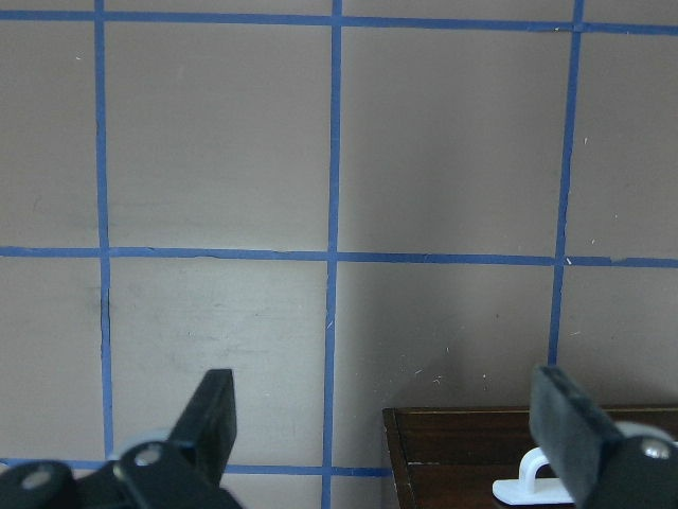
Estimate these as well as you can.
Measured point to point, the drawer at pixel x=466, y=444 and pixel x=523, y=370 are 12.3 centimeters apart.
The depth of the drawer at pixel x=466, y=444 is 45.6 centimeters.
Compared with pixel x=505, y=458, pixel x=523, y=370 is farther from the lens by 10.5 centimeters.
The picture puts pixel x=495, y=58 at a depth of 50.4 centimeters.
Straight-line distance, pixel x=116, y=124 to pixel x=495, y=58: 39.4 centimeters.
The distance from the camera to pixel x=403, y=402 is 53.7 centimeters.
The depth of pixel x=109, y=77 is 50.4 centimeters.
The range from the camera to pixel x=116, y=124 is 50.8 centimeters.
